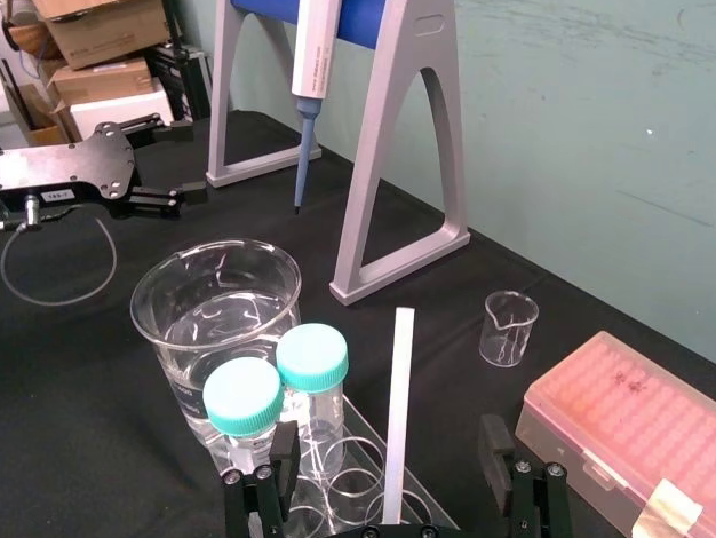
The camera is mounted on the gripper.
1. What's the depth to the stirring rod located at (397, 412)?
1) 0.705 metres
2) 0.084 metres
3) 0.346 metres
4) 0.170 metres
4)
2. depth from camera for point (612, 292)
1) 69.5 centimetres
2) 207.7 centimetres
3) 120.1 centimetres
1)
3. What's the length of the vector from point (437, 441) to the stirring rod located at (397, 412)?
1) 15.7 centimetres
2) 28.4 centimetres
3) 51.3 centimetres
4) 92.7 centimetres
1)
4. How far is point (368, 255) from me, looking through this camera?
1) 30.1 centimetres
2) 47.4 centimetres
2)
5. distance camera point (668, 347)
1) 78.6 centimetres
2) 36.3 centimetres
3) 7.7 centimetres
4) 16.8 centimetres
2)
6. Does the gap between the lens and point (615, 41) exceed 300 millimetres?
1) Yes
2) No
1)
